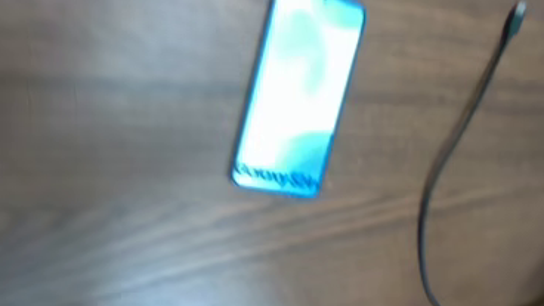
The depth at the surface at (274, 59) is 14 inches.
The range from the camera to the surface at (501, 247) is 19 inches.
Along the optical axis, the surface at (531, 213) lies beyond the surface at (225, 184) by 5 inches.
